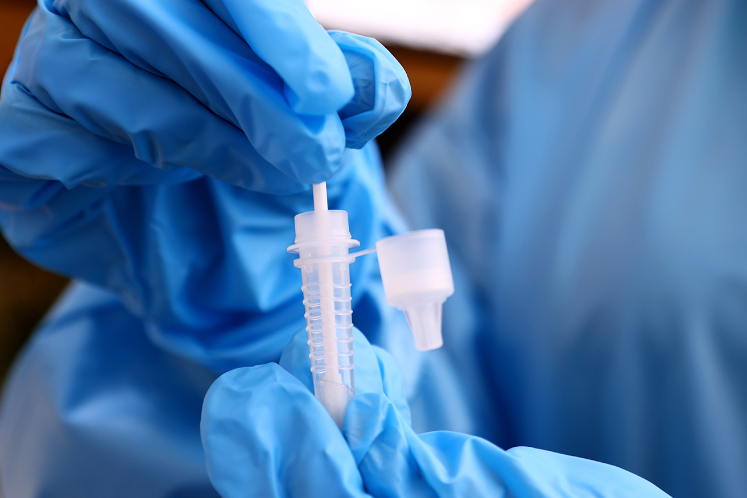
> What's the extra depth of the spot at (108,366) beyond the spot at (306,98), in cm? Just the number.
8.0
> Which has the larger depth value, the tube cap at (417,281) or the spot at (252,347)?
spot at (252,347)
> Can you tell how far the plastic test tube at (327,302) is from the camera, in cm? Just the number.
15.9
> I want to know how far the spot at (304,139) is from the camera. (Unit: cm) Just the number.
15.1
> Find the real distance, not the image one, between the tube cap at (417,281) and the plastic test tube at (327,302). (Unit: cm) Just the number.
2.1
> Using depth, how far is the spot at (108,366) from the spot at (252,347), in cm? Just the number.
5.5
